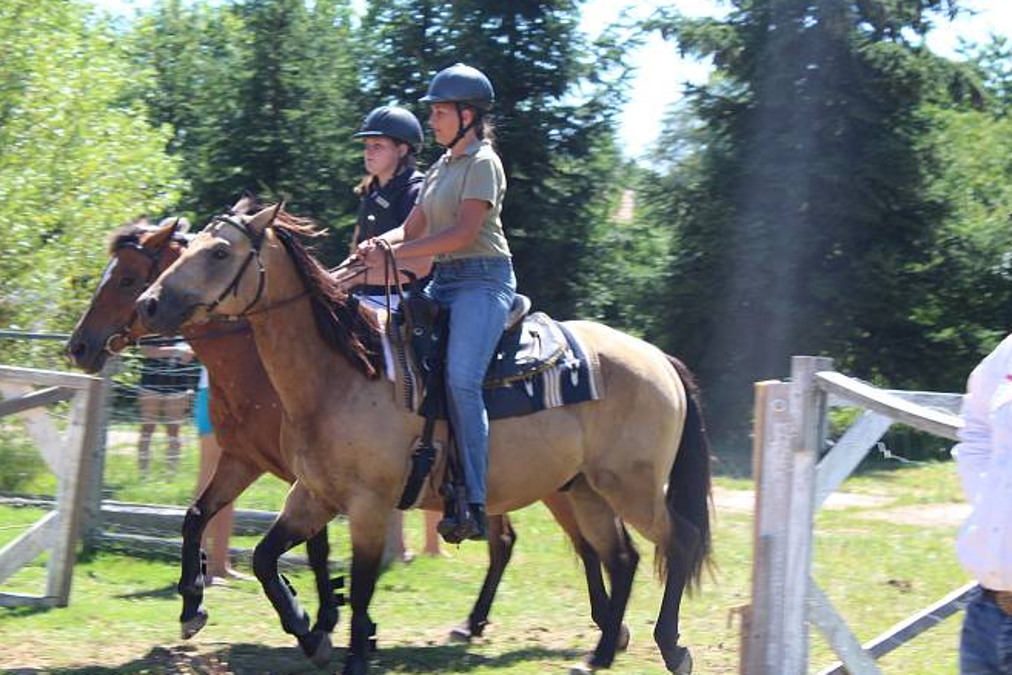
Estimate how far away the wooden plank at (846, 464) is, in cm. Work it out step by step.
Opposite edges: (891, 418), (815, 506)
Actual size ≈ 44.0 cm
Size in pixels = √((891 − 815)² + (506 − 418)²) = 116 px
Focal length ≈ 2710 px
Distance from the camera = focal length × actual size ÷ size in pixels = 2710 × 44.0 ÷ 116 = 1027.9 cm
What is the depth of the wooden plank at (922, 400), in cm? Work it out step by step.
Opposite edges: (889, 390), (962, 405)
Actual size ≈ 29.1 cm
Size in pixels = √((962 − 889)² + (405 − 390)²) = 75 px
Distance from the camera = focal length × actual size ÷ size in pixels = 2710 × 29.1 ÷ 75 = 1051.5 cm
